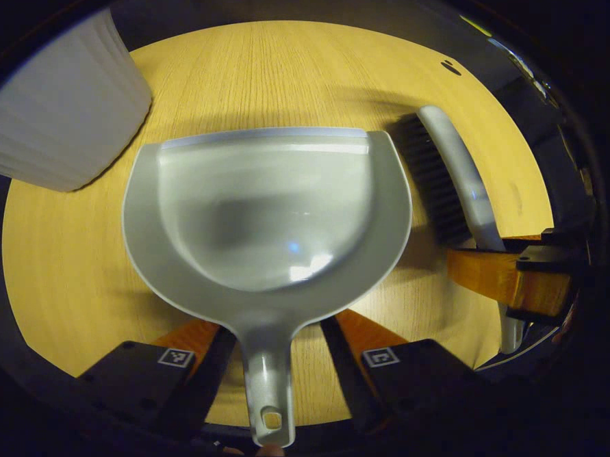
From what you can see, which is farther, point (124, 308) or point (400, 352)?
point (124, 308)

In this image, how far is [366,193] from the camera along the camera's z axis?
152mm

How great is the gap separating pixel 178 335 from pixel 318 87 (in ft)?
0.803

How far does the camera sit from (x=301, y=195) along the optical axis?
0.475 ft

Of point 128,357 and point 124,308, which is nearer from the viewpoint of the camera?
point 128,357

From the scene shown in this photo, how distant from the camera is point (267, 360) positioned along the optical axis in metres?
0.088

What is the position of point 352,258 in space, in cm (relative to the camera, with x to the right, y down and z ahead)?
(3.2, 2.2, 14.3)

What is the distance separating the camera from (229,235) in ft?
0.447

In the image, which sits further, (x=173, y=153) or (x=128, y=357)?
(x=173, y=153)

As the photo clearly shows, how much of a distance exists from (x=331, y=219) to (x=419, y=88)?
0.236m

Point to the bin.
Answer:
(58, 131)

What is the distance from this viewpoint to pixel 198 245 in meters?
0.132

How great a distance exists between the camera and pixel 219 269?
0.133m

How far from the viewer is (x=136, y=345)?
62mm

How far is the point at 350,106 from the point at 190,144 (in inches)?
5.64

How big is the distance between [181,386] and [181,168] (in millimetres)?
146

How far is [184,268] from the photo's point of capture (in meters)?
0.122

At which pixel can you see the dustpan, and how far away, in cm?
[267,213], 14.1 cm

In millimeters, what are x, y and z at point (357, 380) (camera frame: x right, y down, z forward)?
(23, 68, 66)
